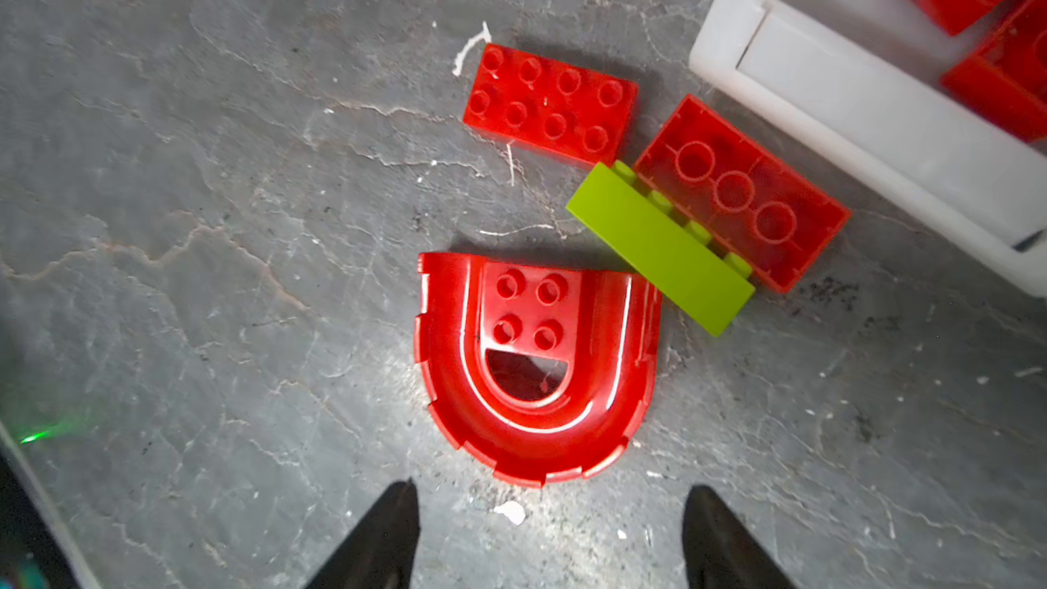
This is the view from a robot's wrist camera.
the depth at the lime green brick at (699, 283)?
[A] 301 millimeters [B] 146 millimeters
[B] 146 millimeters
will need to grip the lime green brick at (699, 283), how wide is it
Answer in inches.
0.8 inches
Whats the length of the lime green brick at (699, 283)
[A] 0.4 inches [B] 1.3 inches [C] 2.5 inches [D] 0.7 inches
[C] 2.5 inches
